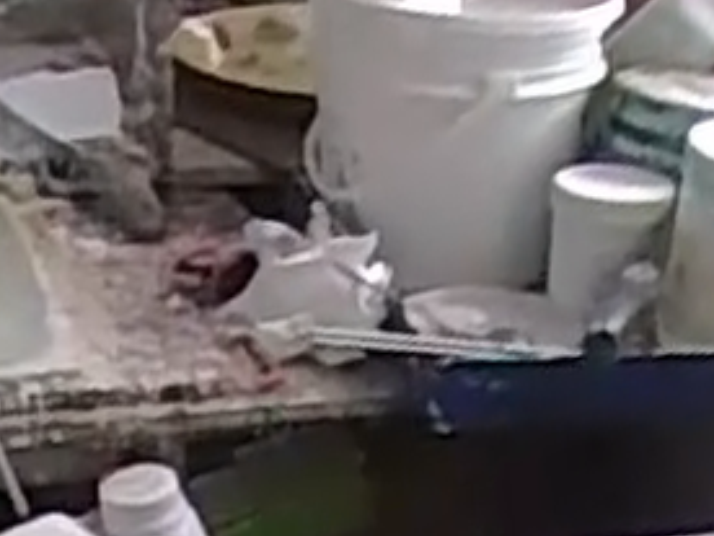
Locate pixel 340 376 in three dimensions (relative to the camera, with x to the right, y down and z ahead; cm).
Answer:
(-1.0, 6.2, 104.2)

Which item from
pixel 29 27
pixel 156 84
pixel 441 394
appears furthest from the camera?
pixel 29 27

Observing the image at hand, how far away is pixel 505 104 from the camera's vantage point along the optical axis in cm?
110.5

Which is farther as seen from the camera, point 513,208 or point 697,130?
point 513,208

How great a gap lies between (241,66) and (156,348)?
0.456 metres

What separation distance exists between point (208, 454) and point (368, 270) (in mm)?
184

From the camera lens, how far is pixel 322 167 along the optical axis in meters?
1.176

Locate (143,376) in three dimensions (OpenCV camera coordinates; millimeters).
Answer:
(-118, 60, 1016)

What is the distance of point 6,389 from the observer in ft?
3.260

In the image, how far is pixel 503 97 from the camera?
3.595ft

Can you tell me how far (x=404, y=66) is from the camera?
42.43 inches

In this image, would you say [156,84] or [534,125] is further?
[156,84]

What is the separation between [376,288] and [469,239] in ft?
0.491

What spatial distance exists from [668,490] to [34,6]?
73.3cm

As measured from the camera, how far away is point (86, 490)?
103.5 centimetres

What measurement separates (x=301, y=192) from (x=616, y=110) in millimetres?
212

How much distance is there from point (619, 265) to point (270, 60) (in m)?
0.457

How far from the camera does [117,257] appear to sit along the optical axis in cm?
118.8

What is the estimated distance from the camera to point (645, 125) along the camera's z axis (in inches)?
43.11

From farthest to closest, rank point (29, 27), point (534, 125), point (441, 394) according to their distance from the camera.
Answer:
point (29, 27) > point (534, 125) > point (441, 394)

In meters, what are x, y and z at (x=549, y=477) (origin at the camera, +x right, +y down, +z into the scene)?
(0.123, 0.134, 1.163)

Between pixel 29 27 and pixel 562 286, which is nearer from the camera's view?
pixel 562 286

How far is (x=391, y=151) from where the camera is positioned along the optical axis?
44.08 inches
